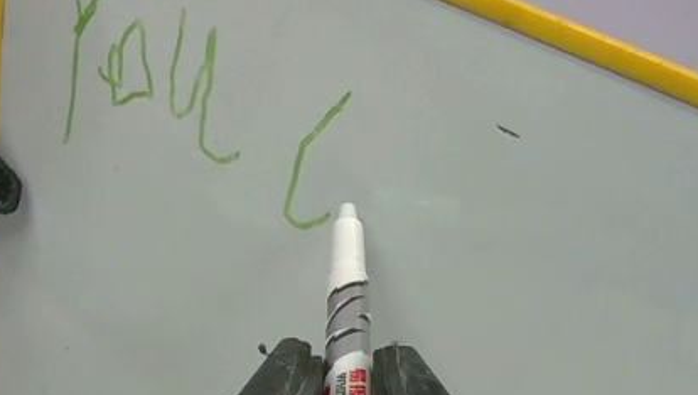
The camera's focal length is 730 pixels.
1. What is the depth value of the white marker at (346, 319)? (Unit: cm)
14.7cm
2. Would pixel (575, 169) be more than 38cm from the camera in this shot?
no
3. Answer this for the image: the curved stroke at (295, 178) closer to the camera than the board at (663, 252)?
no
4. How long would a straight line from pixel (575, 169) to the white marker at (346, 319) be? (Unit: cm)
6.9cm
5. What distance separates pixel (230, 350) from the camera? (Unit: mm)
237mm
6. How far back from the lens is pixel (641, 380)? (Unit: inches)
6.9in
